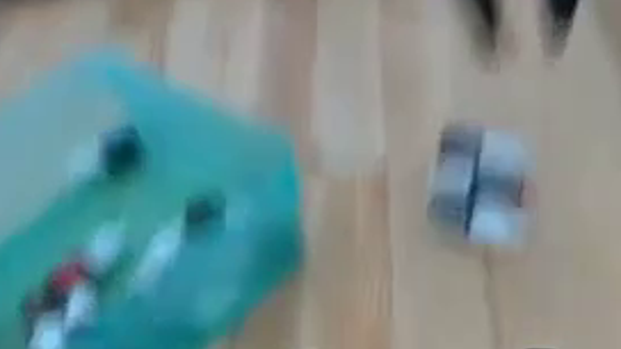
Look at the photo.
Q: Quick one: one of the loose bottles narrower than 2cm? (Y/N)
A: N.
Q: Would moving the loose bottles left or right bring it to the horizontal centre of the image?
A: Left.
